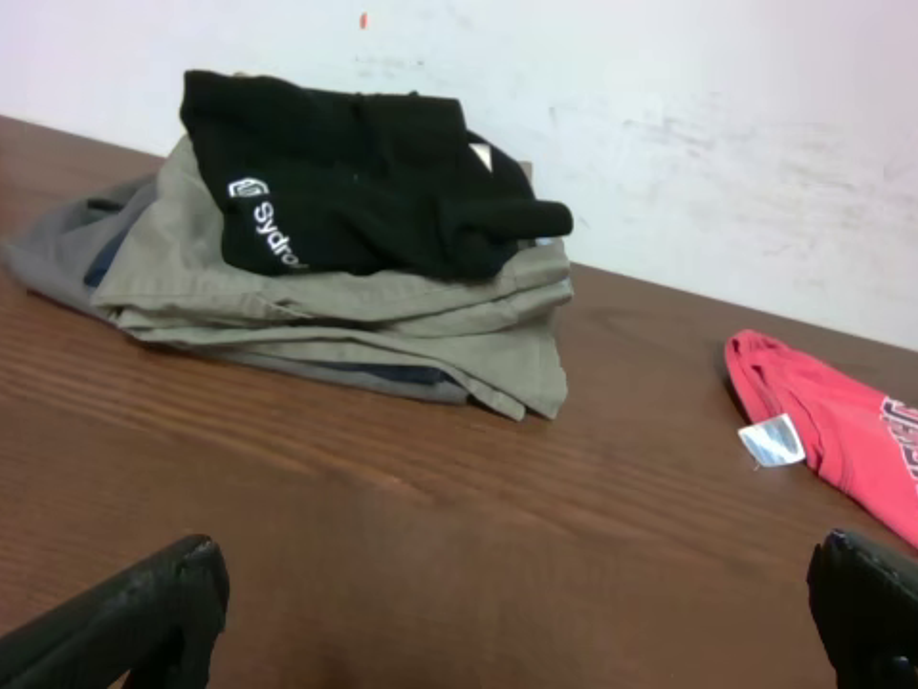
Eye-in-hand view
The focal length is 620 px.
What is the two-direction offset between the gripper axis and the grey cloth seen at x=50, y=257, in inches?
Left by 11.2 inches; down by 1.7 inches.

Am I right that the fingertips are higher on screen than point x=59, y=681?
Yes.

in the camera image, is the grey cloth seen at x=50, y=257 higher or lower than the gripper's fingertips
Higher.

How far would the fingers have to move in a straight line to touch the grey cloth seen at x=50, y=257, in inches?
About 15.9 inches.

